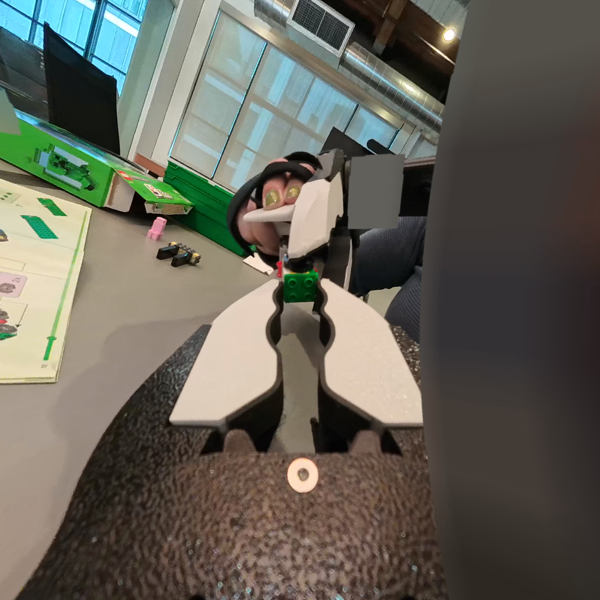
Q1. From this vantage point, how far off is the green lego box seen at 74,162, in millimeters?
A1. around 431 mm

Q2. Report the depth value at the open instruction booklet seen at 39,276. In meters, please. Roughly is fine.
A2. around 0.21 m

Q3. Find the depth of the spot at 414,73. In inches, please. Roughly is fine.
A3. around 128 in

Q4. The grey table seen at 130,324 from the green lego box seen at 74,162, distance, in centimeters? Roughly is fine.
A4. around 40 cm

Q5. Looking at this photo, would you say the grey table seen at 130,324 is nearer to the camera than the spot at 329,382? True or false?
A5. false

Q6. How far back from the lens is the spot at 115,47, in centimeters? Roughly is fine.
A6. around 350 cm

